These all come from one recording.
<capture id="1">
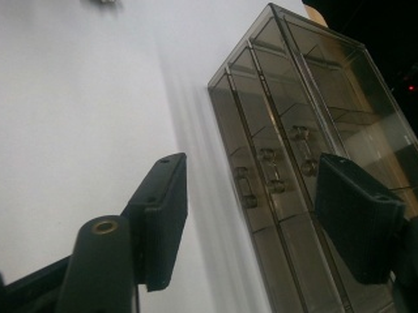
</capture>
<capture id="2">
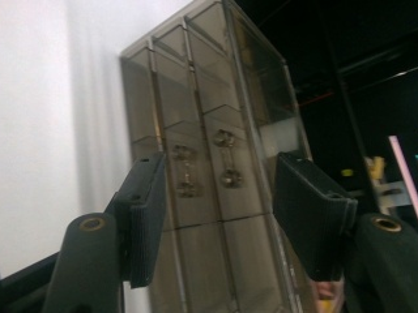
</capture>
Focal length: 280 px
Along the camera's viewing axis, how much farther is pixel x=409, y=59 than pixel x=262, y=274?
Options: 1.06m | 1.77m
1.06m

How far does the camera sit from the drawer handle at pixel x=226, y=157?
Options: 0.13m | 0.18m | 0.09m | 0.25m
0.18m

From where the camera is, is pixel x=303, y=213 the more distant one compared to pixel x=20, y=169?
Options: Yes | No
No

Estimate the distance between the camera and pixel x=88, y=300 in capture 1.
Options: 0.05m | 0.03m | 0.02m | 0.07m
0.05m

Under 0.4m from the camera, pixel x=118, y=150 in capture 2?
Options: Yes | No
Yes

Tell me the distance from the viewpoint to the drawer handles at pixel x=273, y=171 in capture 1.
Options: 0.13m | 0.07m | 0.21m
0.21m

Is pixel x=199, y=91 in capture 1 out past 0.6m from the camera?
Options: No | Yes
No

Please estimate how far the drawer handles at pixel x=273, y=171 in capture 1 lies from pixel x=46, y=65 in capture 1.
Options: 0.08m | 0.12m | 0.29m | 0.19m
0.19m

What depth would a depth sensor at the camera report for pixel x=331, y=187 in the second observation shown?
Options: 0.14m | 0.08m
0.08m

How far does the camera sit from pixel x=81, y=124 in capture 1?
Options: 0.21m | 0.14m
0.21m

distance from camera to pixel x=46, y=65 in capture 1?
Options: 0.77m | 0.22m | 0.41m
0.22m

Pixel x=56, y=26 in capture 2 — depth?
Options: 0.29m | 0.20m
0.20m

